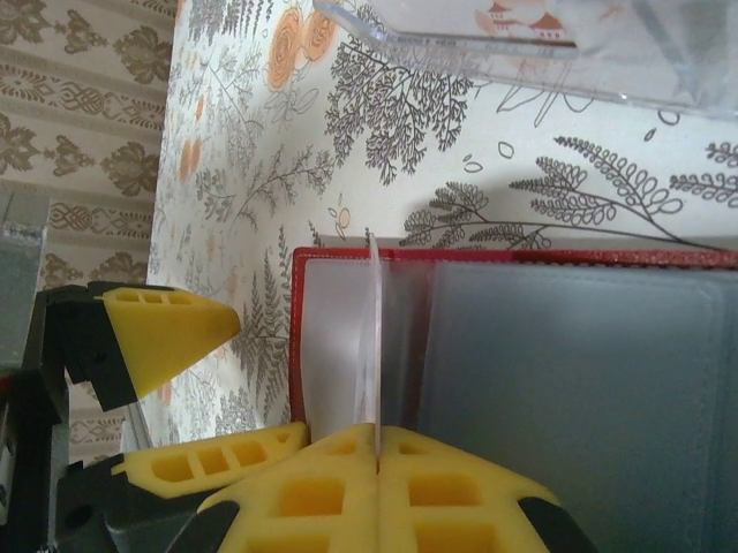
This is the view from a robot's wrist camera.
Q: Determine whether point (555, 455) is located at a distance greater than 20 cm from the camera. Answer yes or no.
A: No
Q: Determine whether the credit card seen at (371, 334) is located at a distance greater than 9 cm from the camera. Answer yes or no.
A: Yes
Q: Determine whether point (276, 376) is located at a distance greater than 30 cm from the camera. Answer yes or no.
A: No
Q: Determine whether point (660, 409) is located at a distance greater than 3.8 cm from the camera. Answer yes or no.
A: Yes
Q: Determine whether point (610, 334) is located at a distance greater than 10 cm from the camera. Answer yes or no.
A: No
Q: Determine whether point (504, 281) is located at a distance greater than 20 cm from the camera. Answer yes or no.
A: No
